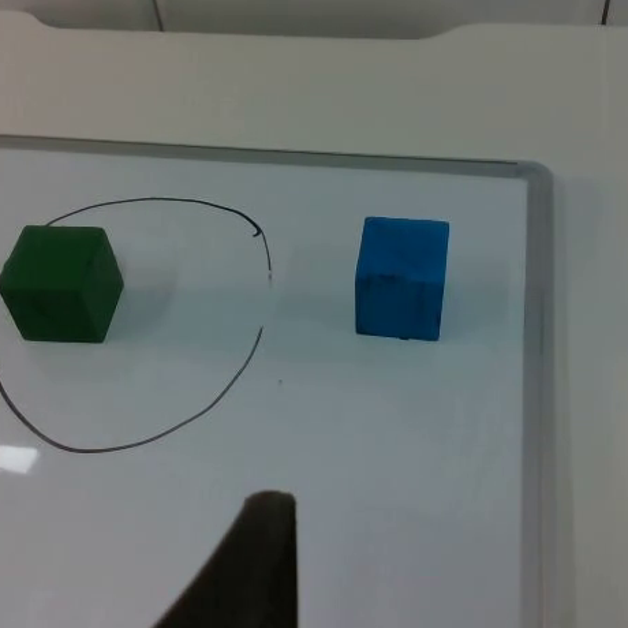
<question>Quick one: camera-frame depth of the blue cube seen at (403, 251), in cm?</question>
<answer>45 centimeters</answer>
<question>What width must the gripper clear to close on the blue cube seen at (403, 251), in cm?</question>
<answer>5 centimeters</answer>
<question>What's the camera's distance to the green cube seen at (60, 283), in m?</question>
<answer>0.46 meters</answer>
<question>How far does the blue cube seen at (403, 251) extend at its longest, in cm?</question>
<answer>7 centimeters</answer>
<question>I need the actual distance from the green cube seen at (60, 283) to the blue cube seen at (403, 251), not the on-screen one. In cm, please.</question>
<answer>19 centimeters</answer>
